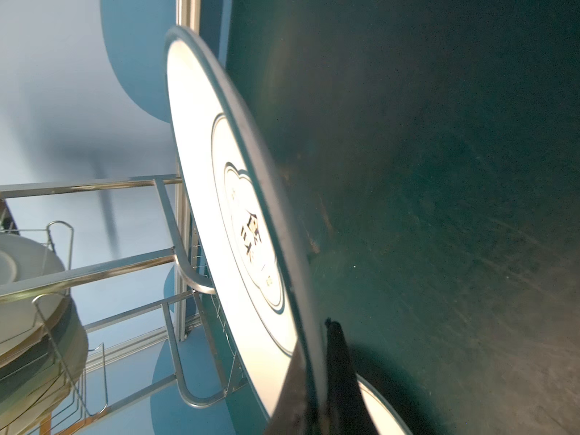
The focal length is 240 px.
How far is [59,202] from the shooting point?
1.745 ft

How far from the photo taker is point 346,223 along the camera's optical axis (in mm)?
269

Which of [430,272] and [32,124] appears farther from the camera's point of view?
[32,124]

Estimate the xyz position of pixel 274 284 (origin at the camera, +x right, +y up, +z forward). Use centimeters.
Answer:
(-0.8, -3.5, 14.4)

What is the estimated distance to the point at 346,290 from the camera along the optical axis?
0.940 ft

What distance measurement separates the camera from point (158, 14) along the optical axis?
39.5cm

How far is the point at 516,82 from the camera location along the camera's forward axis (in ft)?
0.426

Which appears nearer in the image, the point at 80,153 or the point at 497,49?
the point at 497,49

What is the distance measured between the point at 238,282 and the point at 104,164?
0.491 m

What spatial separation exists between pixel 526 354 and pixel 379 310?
0.381ft

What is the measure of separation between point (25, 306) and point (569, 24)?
47.3cm

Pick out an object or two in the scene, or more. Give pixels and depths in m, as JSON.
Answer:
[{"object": "dark emblem", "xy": [252, 228], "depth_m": 0.143}]

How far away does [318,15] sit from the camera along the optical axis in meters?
0.252

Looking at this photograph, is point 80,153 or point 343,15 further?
point 80,153

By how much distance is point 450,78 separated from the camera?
0.519ft

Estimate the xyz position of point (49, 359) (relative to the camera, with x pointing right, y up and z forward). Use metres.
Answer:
(-0.268, -0.149, 0.313)

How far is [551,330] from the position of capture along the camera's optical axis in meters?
0.139
